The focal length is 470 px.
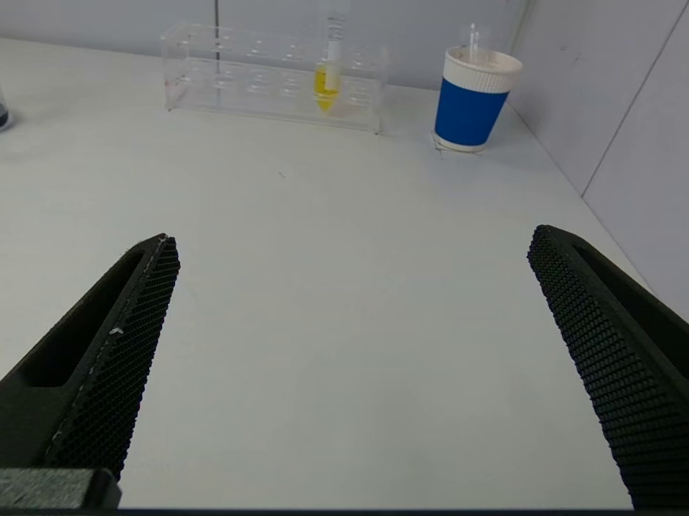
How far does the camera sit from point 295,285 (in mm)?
312

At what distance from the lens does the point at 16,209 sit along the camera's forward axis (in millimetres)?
331

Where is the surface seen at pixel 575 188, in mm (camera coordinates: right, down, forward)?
(231, -70, 482)

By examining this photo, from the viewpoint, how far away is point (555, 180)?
0.493m

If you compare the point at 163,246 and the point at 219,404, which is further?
the point at 219,404

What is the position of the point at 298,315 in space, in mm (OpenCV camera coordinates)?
(-29, 36, 291)

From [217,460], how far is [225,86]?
47.2 cm

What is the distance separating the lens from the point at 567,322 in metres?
0.109

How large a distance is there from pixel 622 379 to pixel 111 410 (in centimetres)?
9.5

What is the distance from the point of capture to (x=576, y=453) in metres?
0.244

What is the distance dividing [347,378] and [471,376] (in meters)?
0.073

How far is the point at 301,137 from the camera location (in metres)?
0.487

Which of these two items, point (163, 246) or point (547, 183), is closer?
point (163, 246)

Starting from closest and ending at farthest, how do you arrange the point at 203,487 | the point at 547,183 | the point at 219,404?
the point at 203,487 < the point at 219,404 < the point at 547,183

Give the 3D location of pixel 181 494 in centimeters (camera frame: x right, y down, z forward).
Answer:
(-7.1, 10.3, 19.8)

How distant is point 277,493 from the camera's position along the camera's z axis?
0.205 metres

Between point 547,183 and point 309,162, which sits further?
point 547,183

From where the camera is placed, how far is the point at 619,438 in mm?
88

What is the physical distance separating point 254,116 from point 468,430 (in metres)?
0.399

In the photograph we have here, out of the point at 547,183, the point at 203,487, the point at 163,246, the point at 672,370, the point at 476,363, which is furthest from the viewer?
the point at 547,183

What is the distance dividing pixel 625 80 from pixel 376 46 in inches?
13.10

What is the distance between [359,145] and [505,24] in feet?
1.035

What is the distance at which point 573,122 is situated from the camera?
497 millimetres
